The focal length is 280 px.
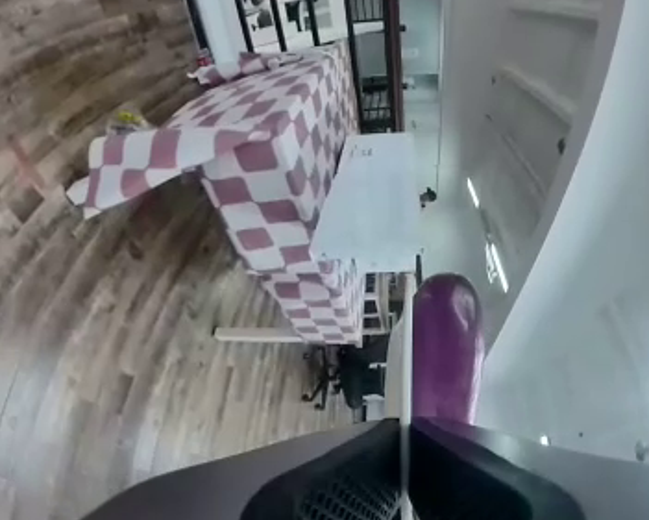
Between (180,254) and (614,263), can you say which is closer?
(180,254)

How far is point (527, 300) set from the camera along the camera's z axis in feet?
7.935

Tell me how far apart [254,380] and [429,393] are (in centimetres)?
176.2

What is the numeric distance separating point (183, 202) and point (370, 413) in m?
4.402

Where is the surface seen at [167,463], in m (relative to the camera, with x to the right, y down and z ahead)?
(-0.680, 0.783, 0.945)

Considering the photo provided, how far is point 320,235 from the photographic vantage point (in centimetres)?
61.8

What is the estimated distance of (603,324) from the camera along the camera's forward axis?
2168mm

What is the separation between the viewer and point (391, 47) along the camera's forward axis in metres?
1.161

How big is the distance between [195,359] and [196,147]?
104.7 centimetres

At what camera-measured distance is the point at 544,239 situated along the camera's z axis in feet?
5.950

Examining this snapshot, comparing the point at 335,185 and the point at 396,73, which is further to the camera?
the point at 396,73

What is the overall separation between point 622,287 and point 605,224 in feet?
3.905

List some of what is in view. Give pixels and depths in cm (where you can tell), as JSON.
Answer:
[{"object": "eggplant", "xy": [444, 345], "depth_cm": 12.9}, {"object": "plate", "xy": [402, 363]}]

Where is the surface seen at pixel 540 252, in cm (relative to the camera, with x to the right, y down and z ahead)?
(182.0, -9.6, 191.6)

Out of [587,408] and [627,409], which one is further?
[587,408]

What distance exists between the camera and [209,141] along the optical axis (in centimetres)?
50.0

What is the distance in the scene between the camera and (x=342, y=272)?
37.01 inches

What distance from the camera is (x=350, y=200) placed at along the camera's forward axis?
0.700 meters
